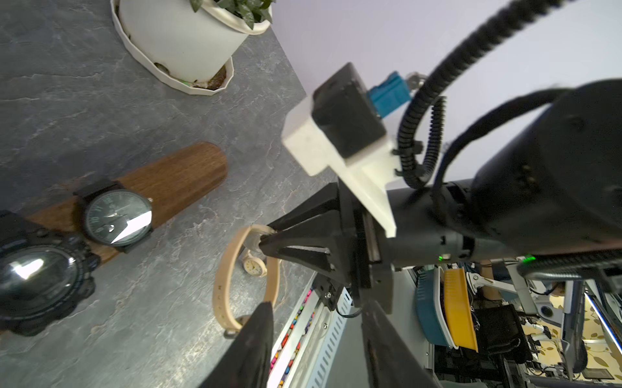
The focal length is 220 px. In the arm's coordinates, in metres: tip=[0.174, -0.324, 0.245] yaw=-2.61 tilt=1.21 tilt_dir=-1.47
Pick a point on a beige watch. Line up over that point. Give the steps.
Beige watch: pixel (223, 287)
Going straight down, the gripper lands at: (149, 326)
Offset right in the image ≈ -0.004 m
Offset up in the image ≈ 0.019 m
Image right, in the arm's axes = (cos(yaw), sin(yaw)) = (cos(-2.61), sin(-2.61)) = (-0.862, -0.507)
Image up, in the arm's axes = (-sin(yaw), cos(yaw)) = (0.507, -0.862)
Move = offset right × image right + offset up × image up = -0.004 × (-0.862, -0.507) + 0.019 × (0.507, -0.862) = (0.013, -0.014) m
New position = tip + move = (0.174, -0.324) + (0.013, -0.014) = (0.187, -0.338) m
Distance to move = √(0.013² + (-0.014)²) = 0.019 m
Lined up to begin with (within 0.02 m)? 0.019 < 0.02, so yes
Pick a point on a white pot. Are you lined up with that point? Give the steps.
White pot: pixel (186, 41)
Going straight down, the gripper lands at: (149, 326)
Offset right in the image ≈ -0.081 m, after correcting for the viewing angle (in raw pixels, the point is right of the landing spot)
Offset up in the image ≈ 0.289 m
Image right, in the arm's axes = (cos(yaw), sin(yaw)) = (cos(-2.61), sin(-2.61)) = (-0.862, -0.507)
Image up, in the arm's axes = (-sin(yaw), cos(yaw)) = (0.507, -0.862)
Move = offset right × image right + offset up × image up = -0.081 × (-0.862, -0.507) + 0.289 × (0.507, -0.862) = (0.216, -0.208) m
New position = tip + move = (0.174, -0.324) + (0.216, -0.208) = (0.390, -0.532) m
Distance to move = √(0.216² + (-0.208)²) = 0.300 m
Lined up (within 0.02 m)? 0.300 ≥ 0.02, so no
